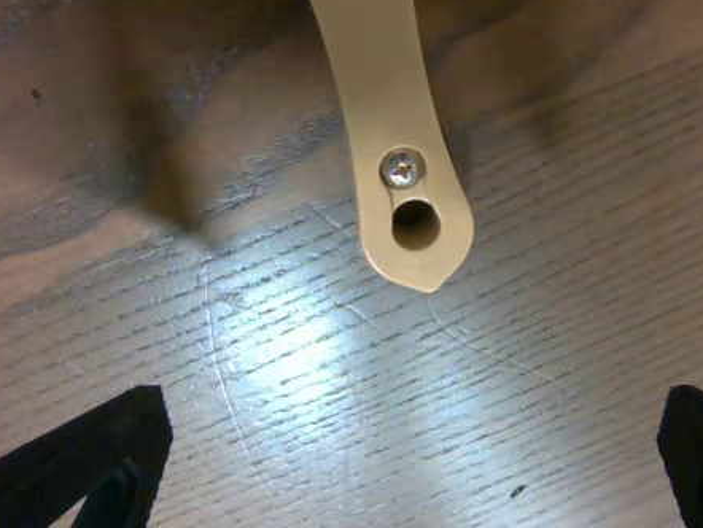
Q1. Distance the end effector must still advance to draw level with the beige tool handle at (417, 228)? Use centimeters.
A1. 3.3

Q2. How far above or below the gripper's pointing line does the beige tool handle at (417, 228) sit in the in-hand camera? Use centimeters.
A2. up by 2.6

